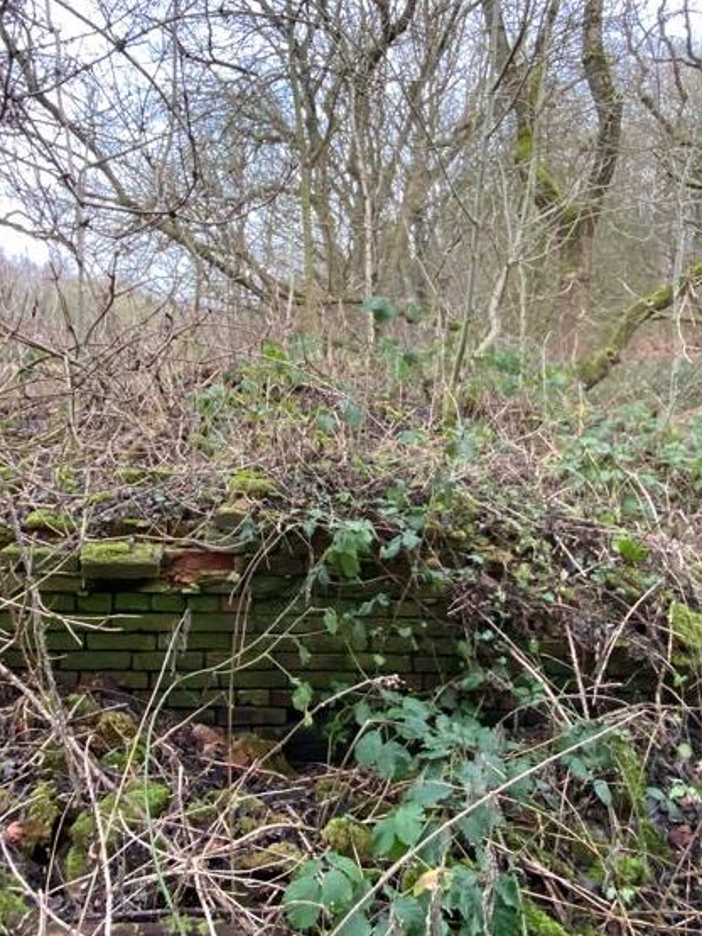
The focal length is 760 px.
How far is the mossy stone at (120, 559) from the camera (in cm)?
318.9
